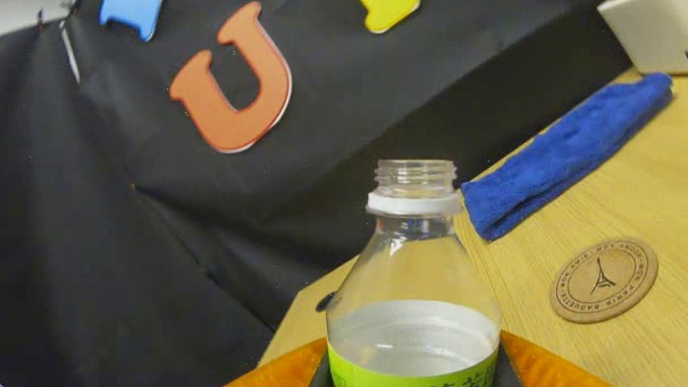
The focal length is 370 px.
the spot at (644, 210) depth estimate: 23.5 centimetres
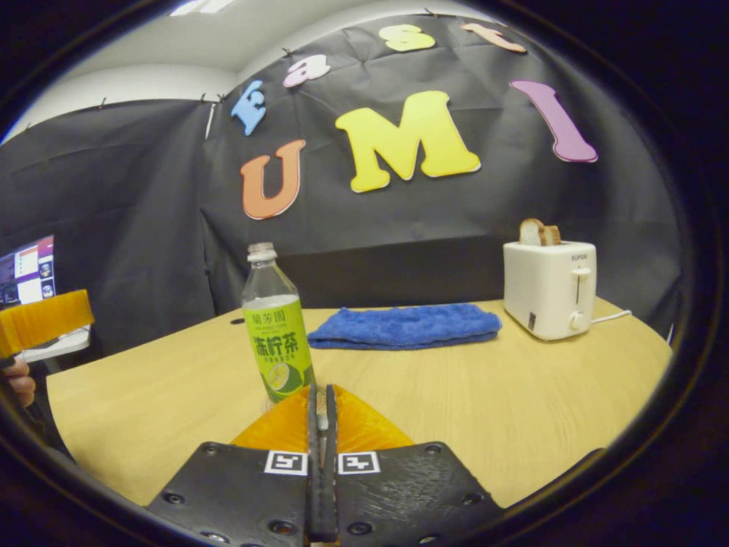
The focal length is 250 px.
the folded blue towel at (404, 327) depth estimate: 43.8 centimetres
